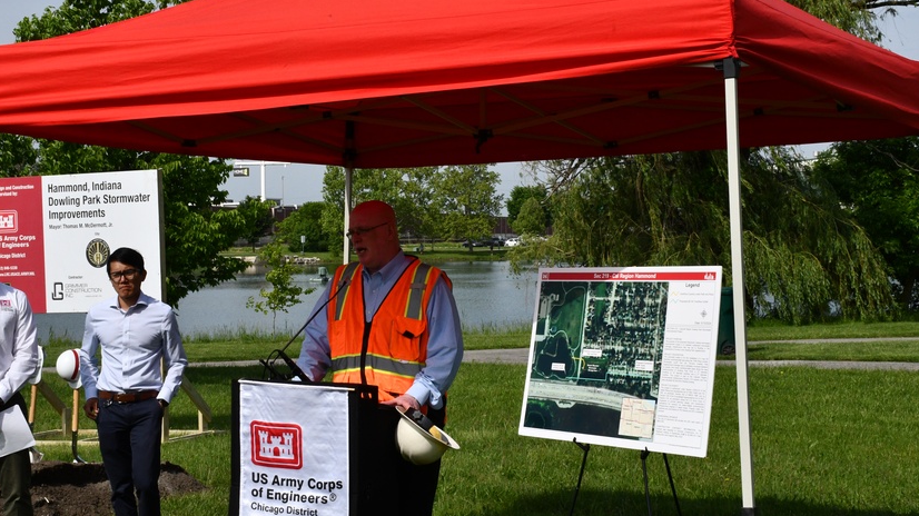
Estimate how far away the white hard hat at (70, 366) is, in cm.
919.5
